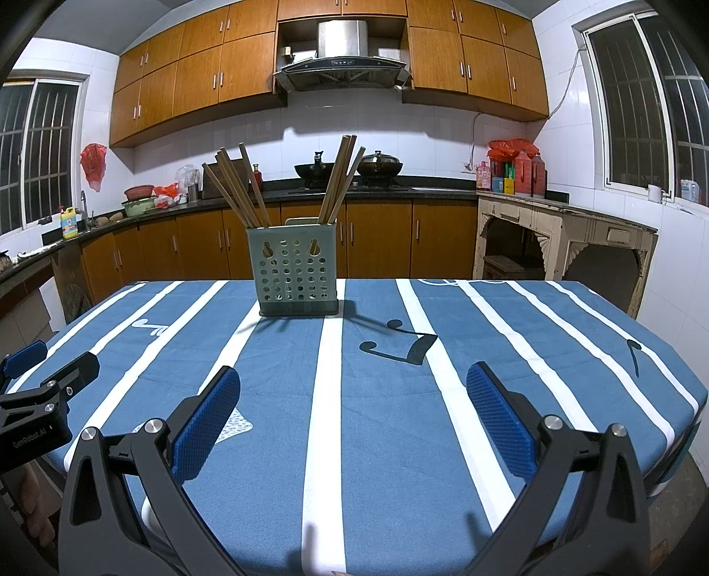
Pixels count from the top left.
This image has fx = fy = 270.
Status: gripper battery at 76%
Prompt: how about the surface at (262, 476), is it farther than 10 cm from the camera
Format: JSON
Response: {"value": true}

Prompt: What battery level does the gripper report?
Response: The gripper reports a battery level of 76%.

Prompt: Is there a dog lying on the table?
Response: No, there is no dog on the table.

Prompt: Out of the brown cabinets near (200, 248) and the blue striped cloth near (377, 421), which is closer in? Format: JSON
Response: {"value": "blue striped cloth"}

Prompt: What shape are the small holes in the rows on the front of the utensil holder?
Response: The small holes are round.

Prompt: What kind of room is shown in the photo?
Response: The photo shows a kitchen.

